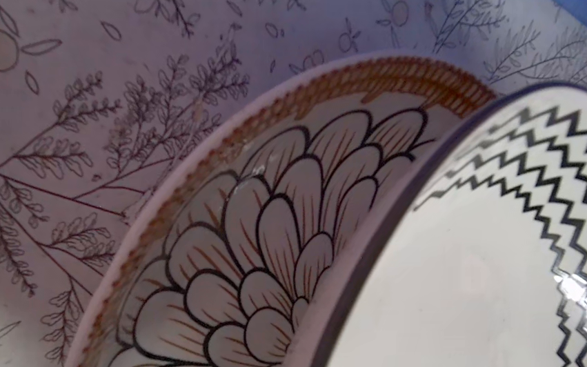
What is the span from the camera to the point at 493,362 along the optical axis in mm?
192

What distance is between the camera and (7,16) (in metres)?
0.109

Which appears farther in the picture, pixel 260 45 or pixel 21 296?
pixel 260 45

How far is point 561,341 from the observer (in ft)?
0.655

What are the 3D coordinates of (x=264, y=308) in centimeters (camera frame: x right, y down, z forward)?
(-1.1, 4.2, 15.9)

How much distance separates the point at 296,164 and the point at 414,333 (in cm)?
7.0

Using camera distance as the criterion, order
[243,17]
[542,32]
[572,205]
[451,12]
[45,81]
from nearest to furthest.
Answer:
[45,81] → [243,17] → [572,205] → [451,12] → [542,32]

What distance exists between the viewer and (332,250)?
0.174m

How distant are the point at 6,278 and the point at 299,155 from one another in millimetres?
90

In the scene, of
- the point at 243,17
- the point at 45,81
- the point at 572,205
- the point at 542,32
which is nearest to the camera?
the point at 45,81

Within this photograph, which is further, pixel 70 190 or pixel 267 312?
pixel 267 312

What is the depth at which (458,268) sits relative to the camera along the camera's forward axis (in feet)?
0.564

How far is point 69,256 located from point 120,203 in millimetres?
20

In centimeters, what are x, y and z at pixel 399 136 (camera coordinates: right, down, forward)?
(3.5, -1.3, 16.7)

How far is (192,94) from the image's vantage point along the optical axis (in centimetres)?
14.0

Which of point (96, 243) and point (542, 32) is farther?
point (542, 32)

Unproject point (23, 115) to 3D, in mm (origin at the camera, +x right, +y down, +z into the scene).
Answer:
(-68, -15, 113)

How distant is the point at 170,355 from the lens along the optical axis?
0.139 meters

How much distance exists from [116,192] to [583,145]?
14.4cm

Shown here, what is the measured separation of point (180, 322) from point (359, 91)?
84 mm

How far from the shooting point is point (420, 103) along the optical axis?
0.155m

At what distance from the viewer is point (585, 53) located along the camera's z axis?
0.273m

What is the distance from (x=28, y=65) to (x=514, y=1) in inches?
7.88
